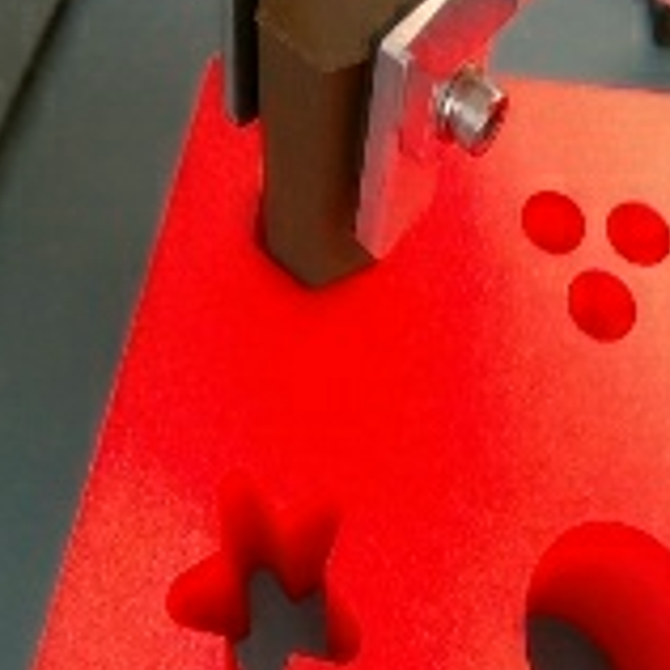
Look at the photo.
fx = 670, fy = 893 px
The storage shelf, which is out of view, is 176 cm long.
The red block at (x=392, y=540) — depth?

5.2 inches

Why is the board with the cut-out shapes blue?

It is red, not blue.

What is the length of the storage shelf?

The storage shelf is 176 cm long.

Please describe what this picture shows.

A gripper holds a brown, angular-sided object against a red board that has cut-outs of various shapes, resting on a dark grey surface.

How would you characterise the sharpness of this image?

Somewhat blurry and low in resolution.

